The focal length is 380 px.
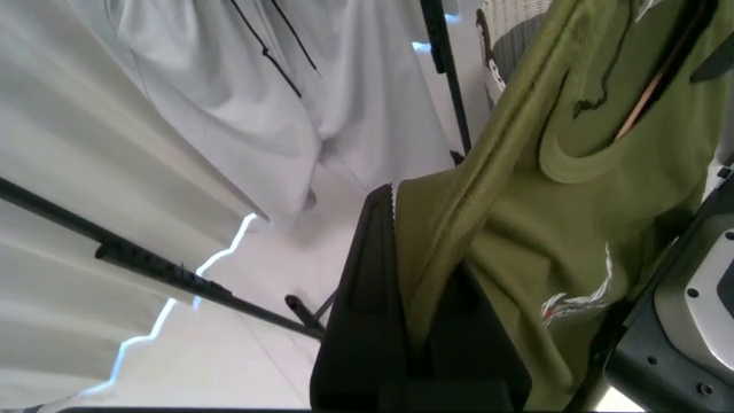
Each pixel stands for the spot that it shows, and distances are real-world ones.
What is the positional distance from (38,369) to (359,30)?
141.4 cm

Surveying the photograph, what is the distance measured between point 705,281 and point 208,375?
4.288 ft

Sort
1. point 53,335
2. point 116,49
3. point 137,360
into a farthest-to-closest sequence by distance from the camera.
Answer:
point 137,360
point 53,335
point 116,49

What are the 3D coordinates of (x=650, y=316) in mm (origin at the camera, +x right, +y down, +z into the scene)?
(243, 91, 314)

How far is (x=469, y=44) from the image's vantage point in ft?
5.130

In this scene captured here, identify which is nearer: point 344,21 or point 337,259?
point 344,21

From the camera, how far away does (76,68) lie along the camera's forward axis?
2.946 feet

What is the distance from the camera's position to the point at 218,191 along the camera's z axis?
4.260 ft

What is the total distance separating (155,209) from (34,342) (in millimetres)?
532

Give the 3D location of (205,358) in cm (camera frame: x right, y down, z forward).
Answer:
(-53.7, 50.6, 125.2)

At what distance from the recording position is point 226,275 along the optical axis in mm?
1395

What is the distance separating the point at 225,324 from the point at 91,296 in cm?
42.4

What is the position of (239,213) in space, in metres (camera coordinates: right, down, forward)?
(-0.484, 0.020, 1.437)

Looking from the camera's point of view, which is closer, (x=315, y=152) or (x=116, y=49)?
(x=116, y=49)

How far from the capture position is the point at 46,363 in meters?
1.168

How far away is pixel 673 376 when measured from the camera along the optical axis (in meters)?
0.290

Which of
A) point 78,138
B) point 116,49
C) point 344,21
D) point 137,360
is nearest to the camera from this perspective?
point 344,21

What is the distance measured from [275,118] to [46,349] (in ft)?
3.765

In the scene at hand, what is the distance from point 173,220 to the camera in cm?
126.7

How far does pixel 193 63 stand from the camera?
1.818 feet

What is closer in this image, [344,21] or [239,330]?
[344,21]

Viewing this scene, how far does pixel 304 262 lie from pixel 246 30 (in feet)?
2.979

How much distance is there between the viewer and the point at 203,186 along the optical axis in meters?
1.281
